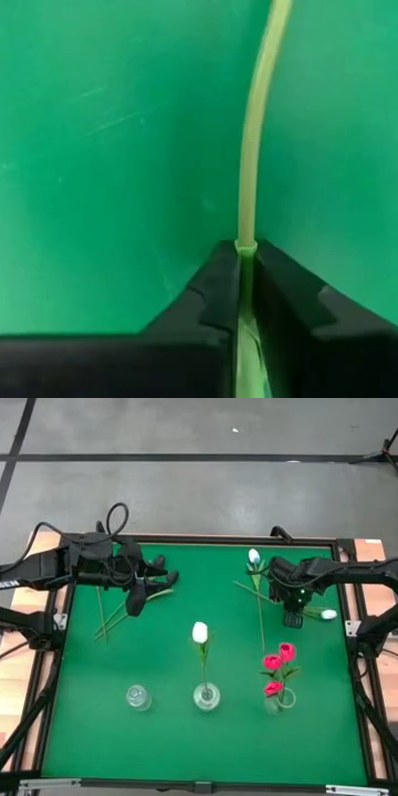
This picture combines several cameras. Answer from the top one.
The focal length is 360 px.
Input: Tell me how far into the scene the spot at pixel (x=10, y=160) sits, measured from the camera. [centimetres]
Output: approx. 9.2 centimetres
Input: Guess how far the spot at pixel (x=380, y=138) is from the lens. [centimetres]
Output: approx. 9.7 centimetres
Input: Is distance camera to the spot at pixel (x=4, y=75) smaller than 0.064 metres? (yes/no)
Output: no
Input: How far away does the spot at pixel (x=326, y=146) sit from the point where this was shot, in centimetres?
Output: approx. 9.6 centimetres
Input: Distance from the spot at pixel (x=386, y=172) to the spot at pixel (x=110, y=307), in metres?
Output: approx. 0.089 metres
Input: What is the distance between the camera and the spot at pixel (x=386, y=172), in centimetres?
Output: approx. 10.0 centimetres
